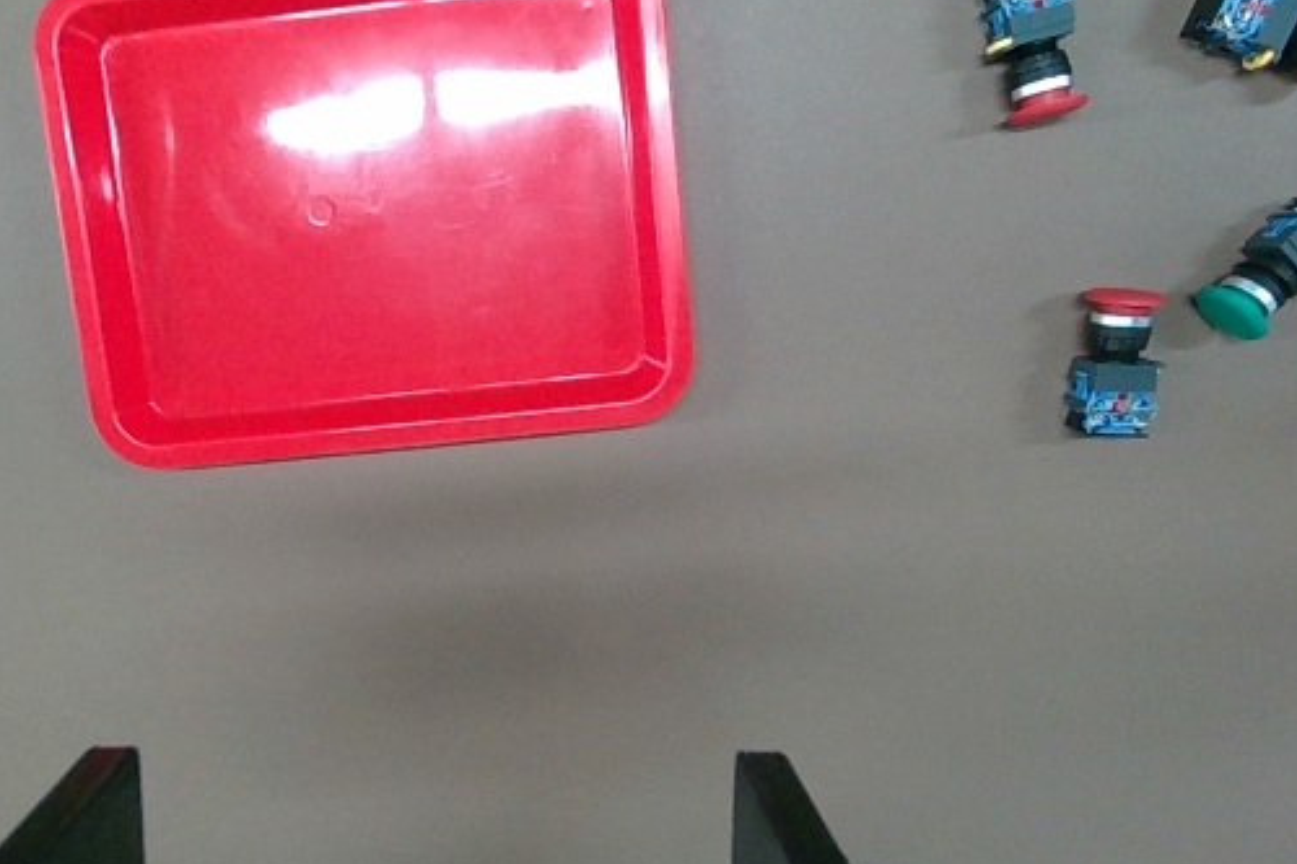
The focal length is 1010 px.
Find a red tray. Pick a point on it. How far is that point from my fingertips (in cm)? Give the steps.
Where the fingertips would meet: at (440, 772), depth ≈ 16.4 cm
Red tray: at (367, 180), depth ≈ 55.7 cm
Ahead = object depth - fingertip depth = 55.7 - 16.4 = 39.3 cm
Right of the fingertips ≈ -6.5 cm
Down from the fingertips ≈ -18.0 cm
Straight-line distance = √(ahead² + right² + down²) = √(39.3² + (-6.5)² + (-18.0)²) = 43.7 cm
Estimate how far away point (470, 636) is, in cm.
59.4
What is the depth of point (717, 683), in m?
0.593
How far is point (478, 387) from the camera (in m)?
0.571
